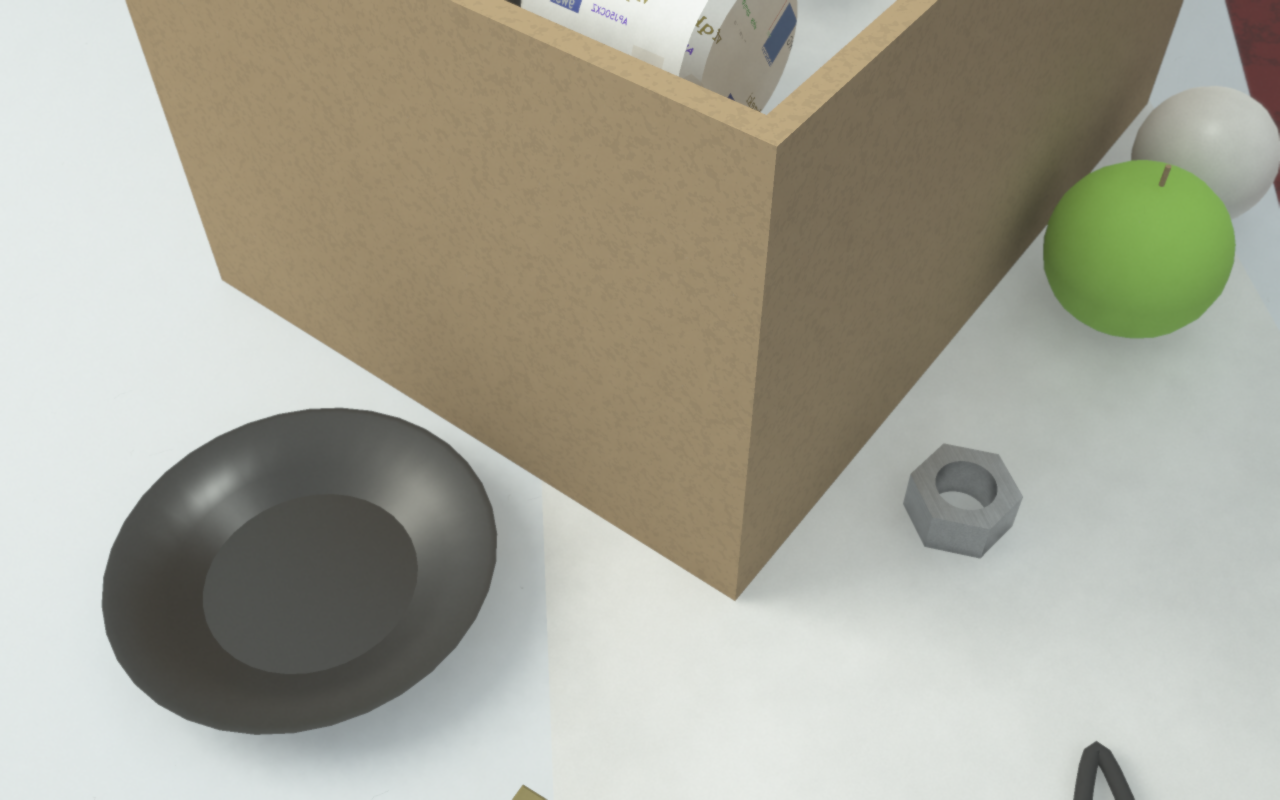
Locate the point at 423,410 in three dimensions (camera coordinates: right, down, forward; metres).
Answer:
(-0.095, 0.005, 0.568)

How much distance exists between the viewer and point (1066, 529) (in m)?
0.523

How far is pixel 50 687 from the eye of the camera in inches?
18.89

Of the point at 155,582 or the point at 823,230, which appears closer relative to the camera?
the point at 823,230

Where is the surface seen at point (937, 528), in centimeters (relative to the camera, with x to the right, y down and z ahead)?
(11.7, 5.0, 50.7)

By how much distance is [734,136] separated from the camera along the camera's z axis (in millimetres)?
343

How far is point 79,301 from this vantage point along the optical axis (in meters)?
0.614

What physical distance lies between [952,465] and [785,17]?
189 mm

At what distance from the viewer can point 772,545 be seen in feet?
1.667

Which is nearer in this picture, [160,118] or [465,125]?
[465,125]

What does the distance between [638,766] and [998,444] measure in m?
0.212

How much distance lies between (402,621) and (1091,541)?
0.275 meters

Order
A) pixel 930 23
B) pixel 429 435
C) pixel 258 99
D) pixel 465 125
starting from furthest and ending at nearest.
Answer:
pixel 429 435 > pixel 258 99 > pixel 465 125 > pixel 930 23

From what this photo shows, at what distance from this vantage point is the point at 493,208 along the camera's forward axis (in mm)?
436

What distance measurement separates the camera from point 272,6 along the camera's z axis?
444 millimetres

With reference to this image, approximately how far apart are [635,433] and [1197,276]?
10.05 inches

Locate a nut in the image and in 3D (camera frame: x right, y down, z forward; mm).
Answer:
(971, 481), at (136, 33, 528)

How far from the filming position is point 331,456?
1.759ft
